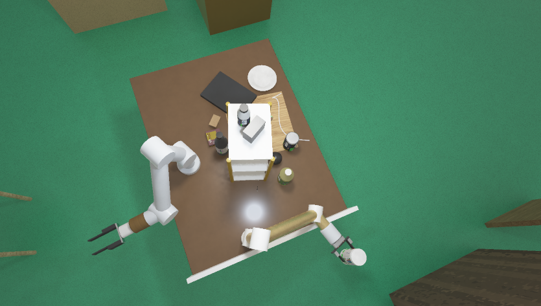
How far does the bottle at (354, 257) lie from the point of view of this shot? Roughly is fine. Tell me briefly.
Measured from the camera, the bottle at (354, 257) is 1.2 meters away.

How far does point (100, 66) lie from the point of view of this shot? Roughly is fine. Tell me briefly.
Measured from the camera, point (100, 66) is 2.5 meters away.

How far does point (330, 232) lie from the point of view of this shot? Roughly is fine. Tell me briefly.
Measured from the camera, point (330, 232) is 1.3 meters away.

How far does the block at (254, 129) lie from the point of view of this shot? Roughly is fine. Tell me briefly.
Measured from the camera, the block at (254, 129) is 1.1 meters away.

